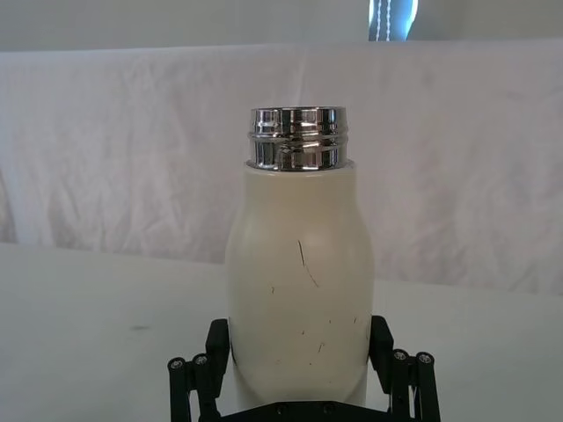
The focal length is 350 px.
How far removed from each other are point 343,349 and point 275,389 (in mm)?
33

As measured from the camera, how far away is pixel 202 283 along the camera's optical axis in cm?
45.8

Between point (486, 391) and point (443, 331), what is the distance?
80mm

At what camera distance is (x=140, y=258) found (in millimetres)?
526

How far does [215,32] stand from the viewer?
0.723 m

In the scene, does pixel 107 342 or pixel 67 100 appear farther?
pixel 67 100

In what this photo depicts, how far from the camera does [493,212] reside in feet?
1.565

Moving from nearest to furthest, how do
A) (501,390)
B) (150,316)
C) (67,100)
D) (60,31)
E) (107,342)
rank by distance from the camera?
(501,390)
(107,342)
(150,316)
(67,100)
(60,31)

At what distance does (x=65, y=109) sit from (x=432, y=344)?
2.044 ft

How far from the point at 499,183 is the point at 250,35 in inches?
21.47

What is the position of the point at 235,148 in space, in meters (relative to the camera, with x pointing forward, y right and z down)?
(0.519, -0.074, -0.103)

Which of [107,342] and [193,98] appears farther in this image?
[193,98]

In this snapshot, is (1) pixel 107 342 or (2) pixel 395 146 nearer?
(1) pixel 107 342

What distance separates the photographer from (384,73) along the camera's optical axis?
1.480ft

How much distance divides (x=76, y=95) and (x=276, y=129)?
0.557m

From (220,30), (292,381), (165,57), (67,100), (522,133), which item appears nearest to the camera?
(292,381)

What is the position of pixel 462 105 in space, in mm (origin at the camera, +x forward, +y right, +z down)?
(445, 230, -145)

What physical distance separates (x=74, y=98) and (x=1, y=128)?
162 millimetres

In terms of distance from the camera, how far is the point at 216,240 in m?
0.574

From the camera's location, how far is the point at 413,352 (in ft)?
1.089

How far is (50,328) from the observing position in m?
0.366

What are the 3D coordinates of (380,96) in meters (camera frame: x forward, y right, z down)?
(0.461, 0.128, -0.161)

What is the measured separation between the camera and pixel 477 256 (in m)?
0.499
